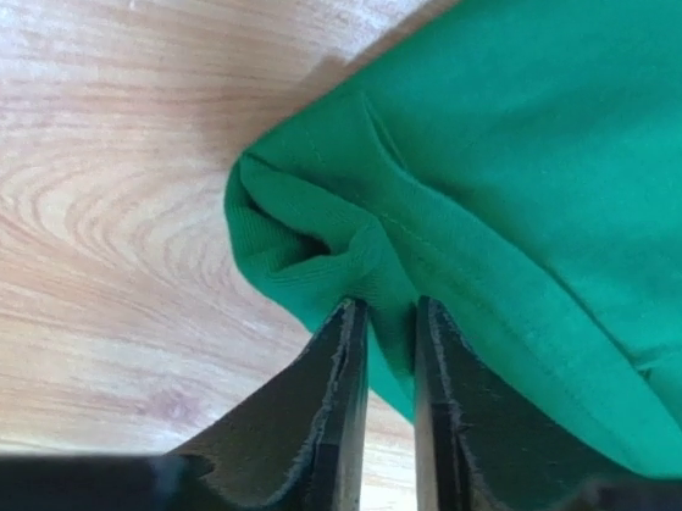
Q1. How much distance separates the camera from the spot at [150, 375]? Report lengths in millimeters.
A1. 211

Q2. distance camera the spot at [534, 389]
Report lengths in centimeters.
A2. 22.7

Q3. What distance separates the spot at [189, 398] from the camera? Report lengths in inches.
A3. 8.6

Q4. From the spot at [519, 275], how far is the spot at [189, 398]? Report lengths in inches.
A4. 3.7

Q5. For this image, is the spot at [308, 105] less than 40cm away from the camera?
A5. yes

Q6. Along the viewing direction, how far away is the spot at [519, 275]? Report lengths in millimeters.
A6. 205

